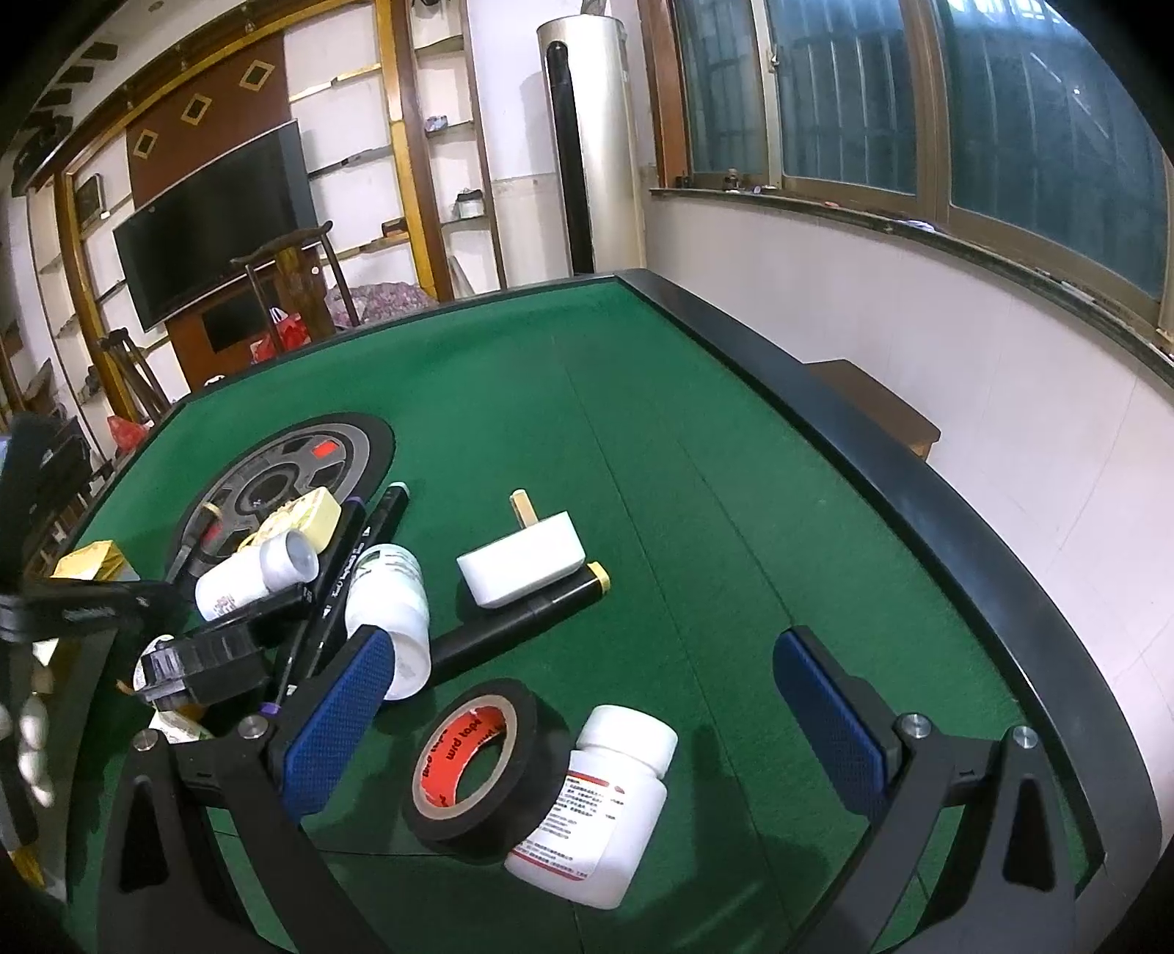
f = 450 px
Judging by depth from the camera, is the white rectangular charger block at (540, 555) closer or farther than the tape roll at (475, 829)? farther
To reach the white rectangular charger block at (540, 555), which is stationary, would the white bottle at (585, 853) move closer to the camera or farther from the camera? farther
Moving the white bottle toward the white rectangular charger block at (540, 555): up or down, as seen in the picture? up
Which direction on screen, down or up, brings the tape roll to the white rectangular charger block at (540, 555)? up
